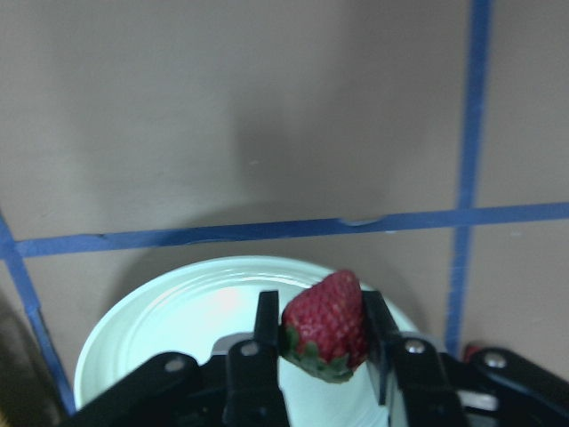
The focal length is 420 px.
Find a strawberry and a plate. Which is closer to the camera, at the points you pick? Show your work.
Strawberry: at (323, 333), depth: about 12.4 cm
Plate: at (200, 302), depth: about 23.0 cm
Comparison: 12.4 < 23.0
Answer: strawberry
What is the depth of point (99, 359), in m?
0.231
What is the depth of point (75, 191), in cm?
21.2
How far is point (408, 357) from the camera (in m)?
0.106
